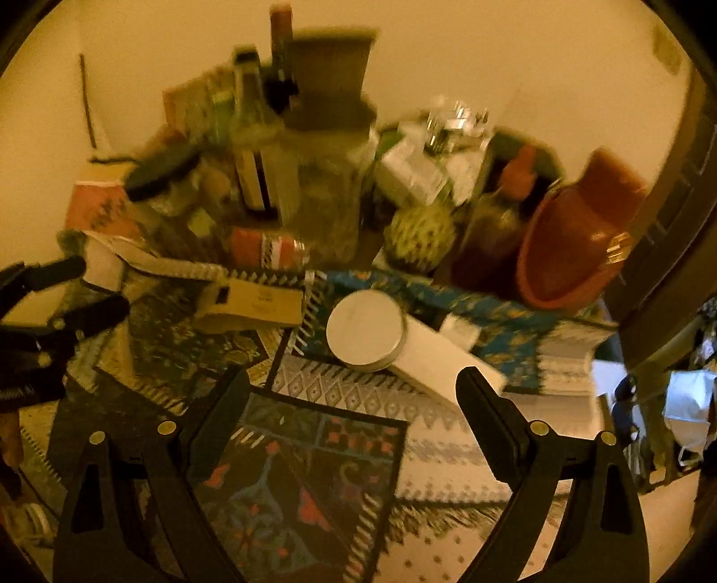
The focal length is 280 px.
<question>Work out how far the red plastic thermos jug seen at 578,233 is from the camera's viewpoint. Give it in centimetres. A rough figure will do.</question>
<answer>18 cm</answer>
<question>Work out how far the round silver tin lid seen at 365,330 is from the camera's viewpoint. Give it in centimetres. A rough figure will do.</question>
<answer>21 cm</answer>
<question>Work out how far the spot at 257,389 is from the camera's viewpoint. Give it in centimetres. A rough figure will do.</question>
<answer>23 cm</answer>
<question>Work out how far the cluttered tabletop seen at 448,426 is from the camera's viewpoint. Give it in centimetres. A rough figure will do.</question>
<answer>21 cm</answer>
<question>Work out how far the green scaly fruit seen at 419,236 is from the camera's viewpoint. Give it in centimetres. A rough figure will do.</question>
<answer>28 cm</answer>
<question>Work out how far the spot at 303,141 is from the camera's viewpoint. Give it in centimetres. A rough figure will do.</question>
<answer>24 cm</answer>
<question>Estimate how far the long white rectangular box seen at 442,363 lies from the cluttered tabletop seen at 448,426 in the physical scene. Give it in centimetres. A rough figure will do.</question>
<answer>6 cm</answer>
